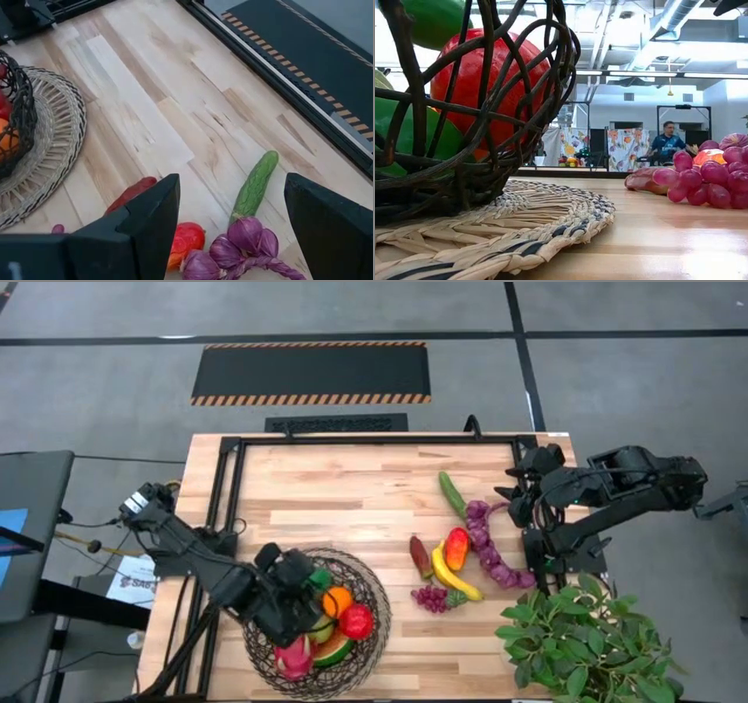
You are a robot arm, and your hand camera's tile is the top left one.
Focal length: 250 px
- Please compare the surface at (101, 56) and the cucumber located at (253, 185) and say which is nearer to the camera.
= cucumber located at (253, 185)
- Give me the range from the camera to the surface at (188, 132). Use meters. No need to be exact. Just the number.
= 0.50
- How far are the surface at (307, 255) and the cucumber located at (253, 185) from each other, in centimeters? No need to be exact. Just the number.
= 34
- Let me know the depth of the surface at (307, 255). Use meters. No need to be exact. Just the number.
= 0.08
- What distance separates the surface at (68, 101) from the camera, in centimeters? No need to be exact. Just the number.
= 55
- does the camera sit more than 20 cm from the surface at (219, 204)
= yes
